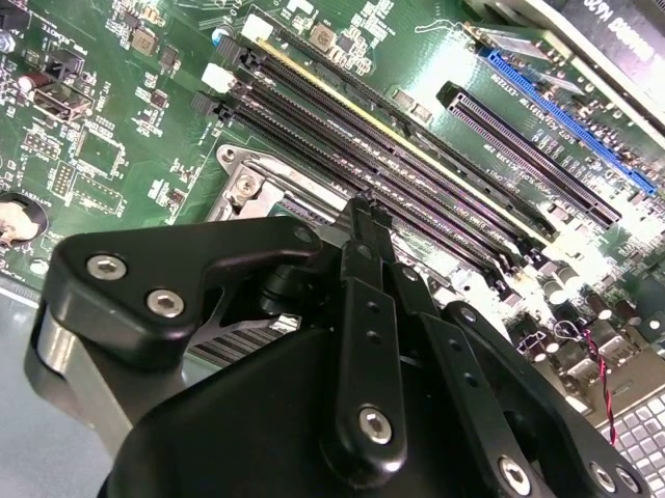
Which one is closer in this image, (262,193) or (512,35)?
(512,35)

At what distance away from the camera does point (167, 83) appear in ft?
0.503

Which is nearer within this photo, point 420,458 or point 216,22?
point 420,458

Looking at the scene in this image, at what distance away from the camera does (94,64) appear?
0.151 metres

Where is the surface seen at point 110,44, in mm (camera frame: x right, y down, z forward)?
(-80, -73, 147)

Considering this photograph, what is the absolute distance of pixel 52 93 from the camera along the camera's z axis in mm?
145

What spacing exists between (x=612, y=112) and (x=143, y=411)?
0.374 ft

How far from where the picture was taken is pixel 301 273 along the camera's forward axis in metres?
0.107

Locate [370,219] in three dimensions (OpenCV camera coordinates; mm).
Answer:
(14, -10, 146)

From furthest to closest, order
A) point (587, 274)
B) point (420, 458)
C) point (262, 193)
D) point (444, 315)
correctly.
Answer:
point (587, 274) → point (262, 193) → point (444, 315) → point (420, 458)

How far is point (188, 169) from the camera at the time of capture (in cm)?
17.1

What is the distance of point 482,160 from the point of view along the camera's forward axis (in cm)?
16.6

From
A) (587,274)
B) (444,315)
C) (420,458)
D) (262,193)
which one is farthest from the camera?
(587,274)

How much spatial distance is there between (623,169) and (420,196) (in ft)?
0.253

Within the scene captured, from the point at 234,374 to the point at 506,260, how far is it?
0.146m

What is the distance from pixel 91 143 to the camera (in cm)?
16.6

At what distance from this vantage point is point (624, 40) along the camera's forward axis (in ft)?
0.267

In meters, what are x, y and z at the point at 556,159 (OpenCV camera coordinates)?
(0.091, -0.036, 0.165)

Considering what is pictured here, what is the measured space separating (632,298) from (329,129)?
169 mm

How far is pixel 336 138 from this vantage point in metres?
0.158

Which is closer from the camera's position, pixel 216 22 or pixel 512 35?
pixel 512 35

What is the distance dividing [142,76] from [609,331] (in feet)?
0.768
